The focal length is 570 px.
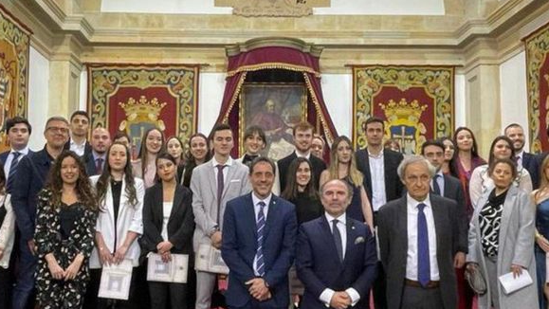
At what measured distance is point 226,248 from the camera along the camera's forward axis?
10.8 feet

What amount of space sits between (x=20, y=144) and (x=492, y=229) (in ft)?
11.4

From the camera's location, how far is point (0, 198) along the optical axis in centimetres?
344

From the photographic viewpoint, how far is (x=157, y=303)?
369 cm

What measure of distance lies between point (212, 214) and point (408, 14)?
24.5ft

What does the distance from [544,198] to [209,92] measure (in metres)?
6.78

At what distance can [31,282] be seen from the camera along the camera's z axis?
3.63 metres

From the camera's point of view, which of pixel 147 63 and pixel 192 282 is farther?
pixel 147 63

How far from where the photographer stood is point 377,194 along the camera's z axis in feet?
14.4

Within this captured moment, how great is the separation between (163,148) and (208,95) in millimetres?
5524

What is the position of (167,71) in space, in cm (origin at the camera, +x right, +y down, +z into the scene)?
(-185, -142, 975)

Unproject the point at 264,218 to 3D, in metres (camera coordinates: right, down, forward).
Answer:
(-0.06, 0.38, 3.34)

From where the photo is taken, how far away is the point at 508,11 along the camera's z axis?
872 centimetres

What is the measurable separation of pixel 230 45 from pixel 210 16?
2.29 ft

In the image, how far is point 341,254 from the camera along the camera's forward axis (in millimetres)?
3215

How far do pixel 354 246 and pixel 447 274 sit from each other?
52 centimetres

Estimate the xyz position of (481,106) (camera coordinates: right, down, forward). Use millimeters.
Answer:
(3370, -775, 9419)

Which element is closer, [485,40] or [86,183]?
[86,183]

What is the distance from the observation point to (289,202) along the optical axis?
351 cm

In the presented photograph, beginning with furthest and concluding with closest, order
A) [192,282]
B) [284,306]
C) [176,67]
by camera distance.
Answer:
[176,67], [192,282], [284,306]

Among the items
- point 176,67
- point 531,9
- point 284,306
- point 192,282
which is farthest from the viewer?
point 176,67

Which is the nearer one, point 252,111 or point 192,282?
point 192,282

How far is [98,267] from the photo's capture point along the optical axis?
362 cm
